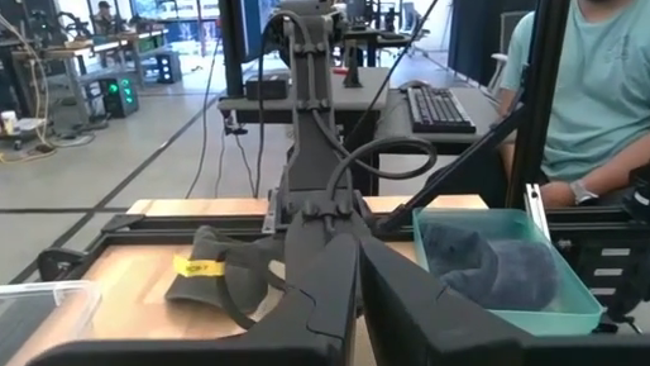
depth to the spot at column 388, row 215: 74.3cm
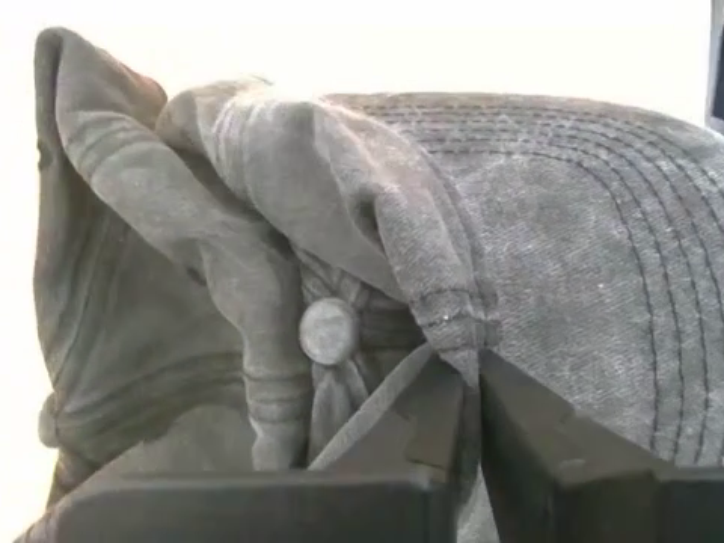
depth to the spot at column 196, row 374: 15.0cm
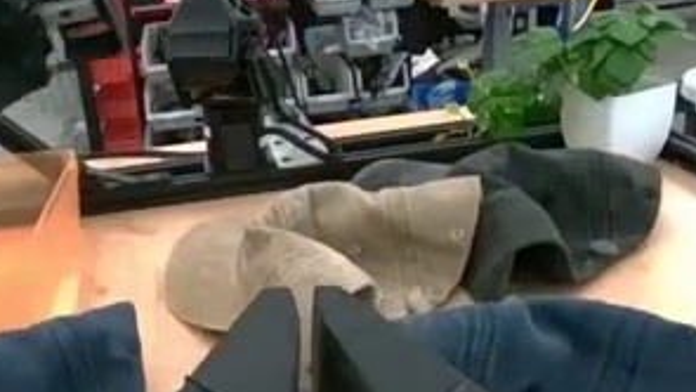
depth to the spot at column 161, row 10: 232.1cm
